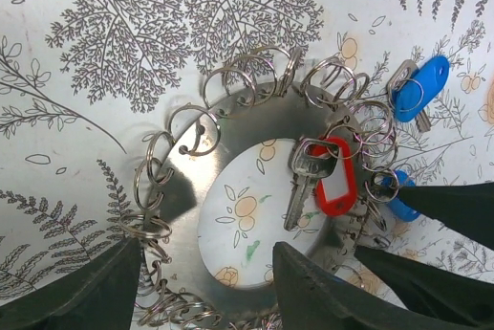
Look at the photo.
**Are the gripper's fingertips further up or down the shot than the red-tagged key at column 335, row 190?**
Down

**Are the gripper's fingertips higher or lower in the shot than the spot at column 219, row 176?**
Lower

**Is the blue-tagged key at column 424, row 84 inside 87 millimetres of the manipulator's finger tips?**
No

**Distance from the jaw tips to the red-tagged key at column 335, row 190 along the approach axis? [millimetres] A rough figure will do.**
59 millimetres

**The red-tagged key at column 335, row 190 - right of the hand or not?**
Yes

